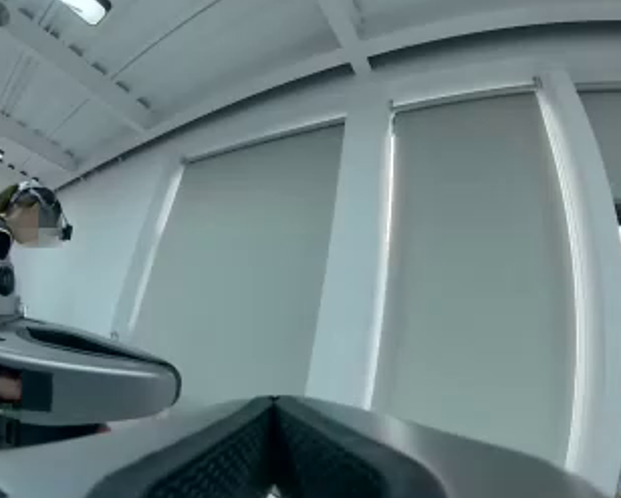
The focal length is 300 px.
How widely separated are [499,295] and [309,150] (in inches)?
43.85

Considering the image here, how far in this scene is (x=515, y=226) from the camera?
1.054 m

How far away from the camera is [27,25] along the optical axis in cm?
112.3

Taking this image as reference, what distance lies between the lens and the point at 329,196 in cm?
141.8

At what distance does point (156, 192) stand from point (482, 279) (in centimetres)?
193.7

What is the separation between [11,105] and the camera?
177.2 cm

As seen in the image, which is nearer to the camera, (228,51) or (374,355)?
(374,355)

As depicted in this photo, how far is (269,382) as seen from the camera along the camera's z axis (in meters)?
1.244

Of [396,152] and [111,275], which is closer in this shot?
[396,152]

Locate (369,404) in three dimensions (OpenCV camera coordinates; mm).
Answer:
(227, 577, 1070)

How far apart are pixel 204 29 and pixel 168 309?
1596mm

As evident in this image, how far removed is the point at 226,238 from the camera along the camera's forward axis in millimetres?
1612

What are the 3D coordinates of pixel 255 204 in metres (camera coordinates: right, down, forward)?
(-0.296, -0.238, 1.605)

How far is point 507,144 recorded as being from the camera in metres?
1.153

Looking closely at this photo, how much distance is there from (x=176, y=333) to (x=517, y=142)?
189.4 cm

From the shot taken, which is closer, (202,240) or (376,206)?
(376,206)

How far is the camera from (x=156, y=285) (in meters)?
1.749

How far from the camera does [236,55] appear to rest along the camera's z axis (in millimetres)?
1543

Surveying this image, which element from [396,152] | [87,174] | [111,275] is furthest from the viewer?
[87,174]

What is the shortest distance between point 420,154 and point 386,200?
0.298 meters

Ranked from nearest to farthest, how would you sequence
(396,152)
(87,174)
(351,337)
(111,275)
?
(351,337) < (396,152) < (111,275) < (87,174)

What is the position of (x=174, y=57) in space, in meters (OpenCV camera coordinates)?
(-0.803, -1.160, 1.541)

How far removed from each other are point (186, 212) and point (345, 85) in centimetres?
121.8
